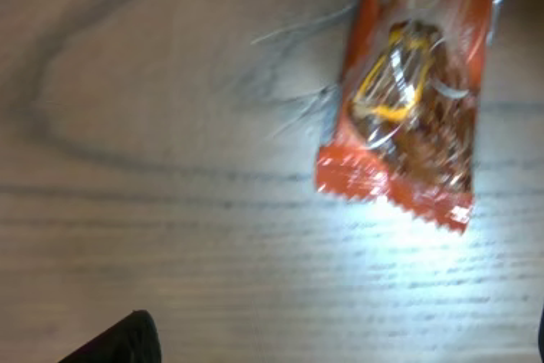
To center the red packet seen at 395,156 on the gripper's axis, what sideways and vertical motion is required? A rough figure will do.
2 cm to the right and 2 cm up

